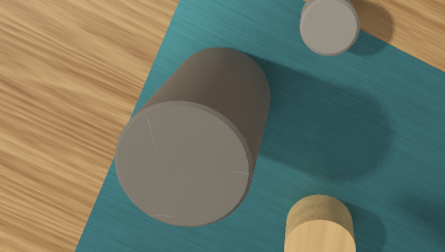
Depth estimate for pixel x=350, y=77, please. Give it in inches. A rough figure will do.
10 inches
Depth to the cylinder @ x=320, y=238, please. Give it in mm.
258 millimetres
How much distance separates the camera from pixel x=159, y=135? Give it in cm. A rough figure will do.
19 centimetres
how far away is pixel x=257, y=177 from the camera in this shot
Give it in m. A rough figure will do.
0.28 metres
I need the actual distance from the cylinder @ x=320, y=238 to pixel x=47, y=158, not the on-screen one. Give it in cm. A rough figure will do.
15 centimetres
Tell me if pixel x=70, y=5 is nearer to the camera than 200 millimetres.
no
